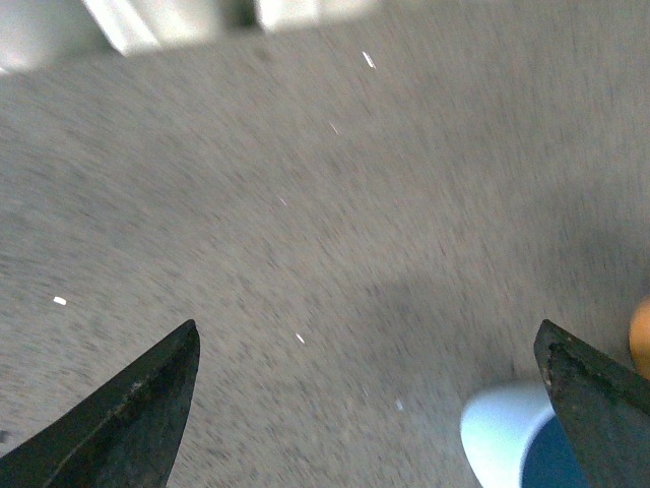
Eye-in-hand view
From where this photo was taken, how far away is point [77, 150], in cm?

About 30.8 cm.

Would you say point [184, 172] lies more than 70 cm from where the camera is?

no

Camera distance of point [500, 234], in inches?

11.6 in from the camera.

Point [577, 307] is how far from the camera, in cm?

Depth: 28.1 cm.

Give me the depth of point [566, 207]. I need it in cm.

Point [566, 207] sits about 30.1 cm away.

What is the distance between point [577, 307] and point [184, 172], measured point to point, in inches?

That's roughly 11.8 in.

